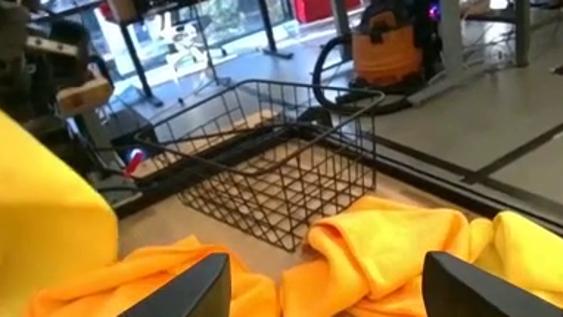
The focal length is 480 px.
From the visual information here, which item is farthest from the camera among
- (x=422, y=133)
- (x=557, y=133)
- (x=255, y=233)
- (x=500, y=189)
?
(x=422, y=133)

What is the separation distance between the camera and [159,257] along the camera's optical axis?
20.84 inches

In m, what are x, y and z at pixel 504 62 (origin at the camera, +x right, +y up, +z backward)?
(1.520, 0.648, -3.280)

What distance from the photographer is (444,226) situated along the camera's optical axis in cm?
46.8

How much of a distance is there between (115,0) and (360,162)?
3361mm

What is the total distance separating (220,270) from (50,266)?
19.72 inches

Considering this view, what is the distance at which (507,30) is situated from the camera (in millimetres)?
3606

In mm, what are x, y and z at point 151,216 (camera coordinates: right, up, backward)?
(-189, -84, -703)

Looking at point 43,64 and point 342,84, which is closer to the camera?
point 43,64

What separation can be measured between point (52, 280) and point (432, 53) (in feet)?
10.338

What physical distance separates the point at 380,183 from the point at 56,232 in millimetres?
392

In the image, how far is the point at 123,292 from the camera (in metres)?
0.513

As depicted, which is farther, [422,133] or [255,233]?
[422,133]

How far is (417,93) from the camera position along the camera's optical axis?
118.88 inches

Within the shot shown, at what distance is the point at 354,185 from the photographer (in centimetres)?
64.1

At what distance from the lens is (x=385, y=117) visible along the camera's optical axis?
298.4 cm

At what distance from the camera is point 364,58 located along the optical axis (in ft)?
10.541

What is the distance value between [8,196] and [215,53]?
4242mm

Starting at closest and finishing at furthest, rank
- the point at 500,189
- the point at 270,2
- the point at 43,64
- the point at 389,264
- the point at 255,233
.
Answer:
1. the point at 389,264
2. the point at 43,64
3. the point at 255,233
4. the point at 500,189
5. the point at 270,2

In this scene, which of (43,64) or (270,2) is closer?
(43,64)

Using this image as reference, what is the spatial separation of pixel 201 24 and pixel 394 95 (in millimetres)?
2073

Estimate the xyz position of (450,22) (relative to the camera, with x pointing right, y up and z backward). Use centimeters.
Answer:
(103.2, 82.3, -297.7)

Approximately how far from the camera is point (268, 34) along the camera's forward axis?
478.4 centimetres
